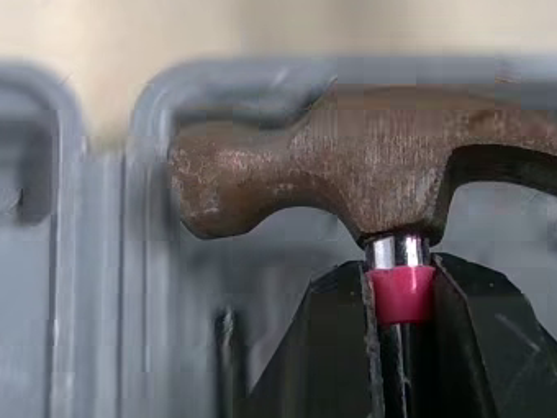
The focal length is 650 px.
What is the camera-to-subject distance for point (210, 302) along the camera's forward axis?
11.3 centimetres

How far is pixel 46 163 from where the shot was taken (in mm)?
120

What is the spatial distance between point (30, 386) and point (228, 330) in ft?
0.10

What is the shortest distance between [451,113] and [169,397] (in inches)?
2.49

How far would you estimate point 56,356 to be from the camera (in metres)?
0.10

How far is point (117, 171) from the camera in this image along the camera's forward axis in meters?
0.12

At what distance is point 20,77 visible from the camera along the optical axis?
0.398 feet

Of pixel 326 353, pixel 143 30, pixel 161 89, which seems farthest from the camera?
pixel 143 30

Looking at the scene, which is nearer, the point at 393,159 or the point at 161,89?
the point at 393,159

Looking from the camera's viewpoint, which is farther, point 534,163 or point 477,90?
point 477,90

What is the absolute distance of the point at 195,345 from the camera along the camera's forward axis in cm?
11.0

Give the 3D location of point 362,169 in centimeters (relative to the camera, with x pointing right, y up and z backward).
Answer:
(1.3, 0.6, -9.7)

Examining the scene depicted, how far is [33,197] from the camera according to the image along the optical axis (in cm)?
11.9

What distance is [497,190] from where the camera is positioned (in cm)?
12.8

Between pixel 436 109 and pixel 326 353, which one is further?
pixel 436 109

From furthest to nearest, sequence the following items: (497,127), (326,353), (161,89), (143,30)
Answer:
(143,30)
(161,89)
(497,127)
(326,353)

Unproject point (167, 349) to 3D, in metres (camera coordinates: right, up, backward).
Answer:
(-0.018, -0.023, -0.108)

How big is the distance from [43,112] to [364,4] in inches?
2.97

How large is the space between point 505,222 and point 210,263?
0.06 meters

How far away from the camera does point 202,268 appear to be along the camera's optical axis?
0.12 m

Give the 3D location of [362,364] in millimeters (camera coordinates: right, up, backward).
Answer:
(9, -17, -70)

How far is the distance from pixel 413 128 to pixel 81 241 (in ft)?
0.19
